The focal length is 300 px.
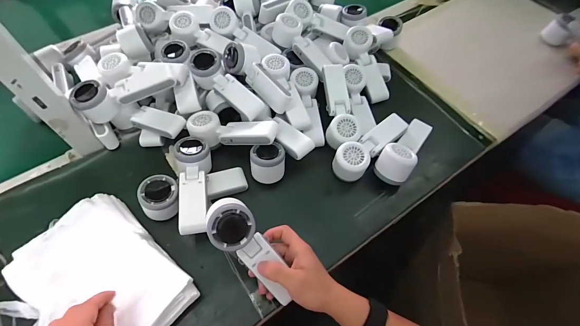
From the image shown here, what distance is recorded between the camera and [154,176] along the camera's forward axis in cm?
46.7

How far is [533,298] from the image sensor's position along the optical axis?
768 millimetres

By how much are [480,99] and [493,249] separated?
1.255ft

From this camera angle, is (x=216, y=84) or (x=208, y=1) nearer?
(x=216, y=84)

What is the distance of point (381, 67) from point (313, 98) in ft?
0.65

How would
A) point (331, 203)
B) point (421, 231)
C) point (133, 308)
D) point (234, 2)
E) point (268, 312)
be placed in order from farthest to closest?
point (421, 231) → point (234, 2) → point (331, 203) → point (268, 312) → point (133, 308)

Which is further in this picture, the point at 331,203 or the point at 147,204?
the point at 331,203

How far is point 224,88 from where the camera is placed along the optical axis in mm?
534

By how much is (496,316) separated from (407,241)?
1.693ft

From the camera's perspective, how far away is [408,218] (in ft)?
2.50

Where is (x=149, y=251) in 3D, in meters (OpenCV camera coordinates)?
(-0.201, 0.126, 0.426)

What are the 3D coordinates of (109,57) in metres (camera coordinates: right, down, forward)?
(-0.332, -0.194, 0.549)

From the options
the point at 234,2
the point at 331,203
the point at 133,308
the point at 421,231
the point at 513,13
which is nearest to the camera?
the point at 133,308

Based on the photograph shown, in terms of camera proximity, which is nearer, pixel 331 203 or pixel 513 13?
pixel 331 203

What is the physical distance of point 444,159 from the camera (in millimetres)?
547

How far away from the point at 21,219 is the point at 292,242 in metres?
0.44

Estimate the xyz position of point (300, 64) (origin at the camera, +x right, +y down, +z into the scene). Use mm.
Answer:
(23, -205, 620)

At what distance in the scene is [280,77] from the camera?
56.8 centimetres

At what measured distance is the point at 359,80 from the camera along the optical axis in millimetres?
600

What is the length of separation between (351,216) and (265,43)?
0.39 meters

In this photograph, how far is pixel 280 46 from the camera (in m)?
0.62

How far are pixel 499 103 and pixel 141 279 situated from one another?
0.80 m

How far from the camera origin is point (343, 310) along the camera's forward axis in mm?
398
